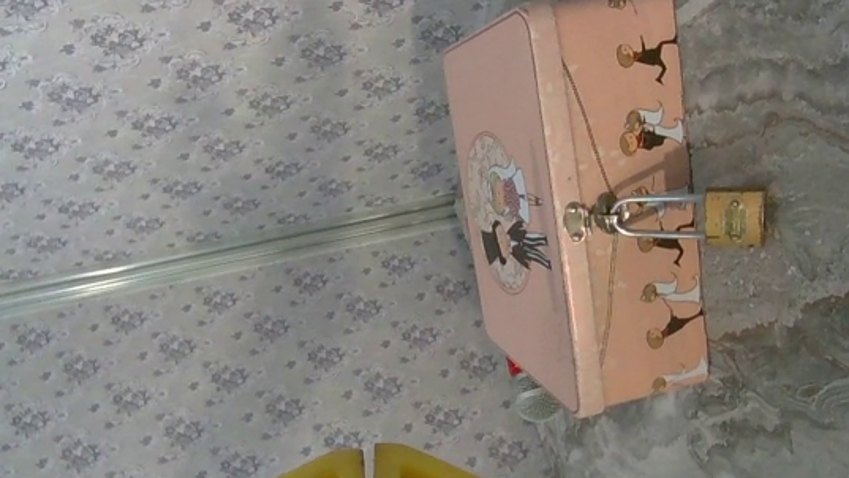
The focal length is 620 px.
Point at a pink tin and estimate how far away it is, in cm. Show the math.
Pixel: (519, 89)
Edge pixels: (572, 2), (652, 394)
Size in pixels = √((652 - 572)² + (394 - 2)²) = 400 px
True size ≈ 23.2 cm
Distance from the camera = focal length · true size / size in pixels = 620 · 23.2 / 400 = 36.0 cm
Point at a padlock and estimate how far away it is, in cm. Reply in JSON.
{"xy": [735, 217], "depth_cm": 30.1}
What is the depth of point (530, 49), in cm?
33.1
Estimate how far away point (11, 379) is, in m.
0.815
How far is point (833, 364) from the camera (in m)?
0.281
